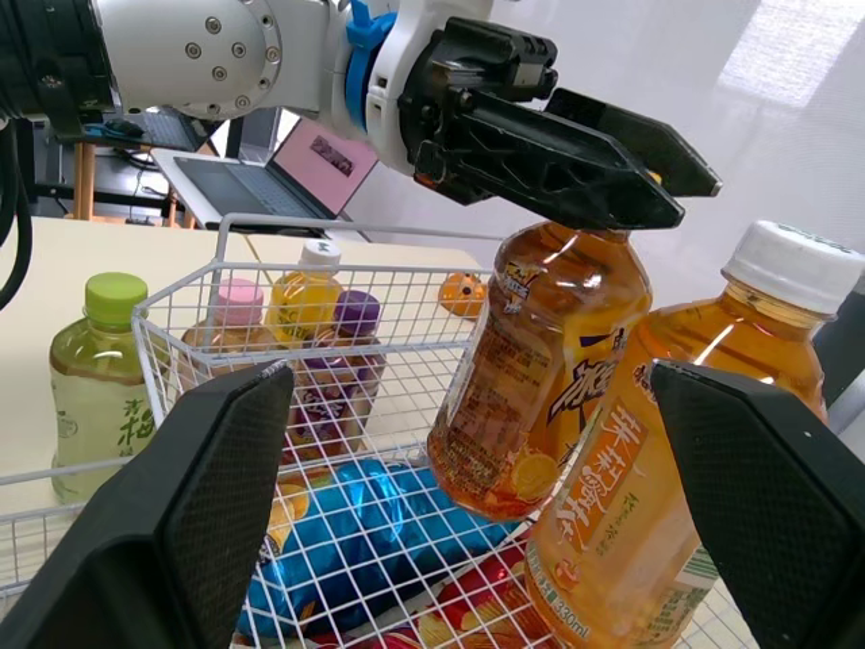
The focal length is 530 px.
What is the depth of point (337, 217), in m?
1.015
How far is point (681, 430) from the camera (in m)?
0.095
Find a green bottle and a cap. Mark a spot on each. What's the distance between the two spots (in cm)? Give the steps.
Green bottle: pixel (97, 377), depth ≈ 29.5 cm
Cap: pixel (803, 269), depth ≈ 14.2 cm
Gap in the image plane ≈ 29.3 cm
Depth gap = 29.5 - 14.2 = 15.3 cm
Distance = sqrt(gap in the image plane^2 + depth gap^2) = sqrt(29.3^2 + 15.3^2) = 33.1 cm
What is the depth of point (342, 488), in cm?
29.2
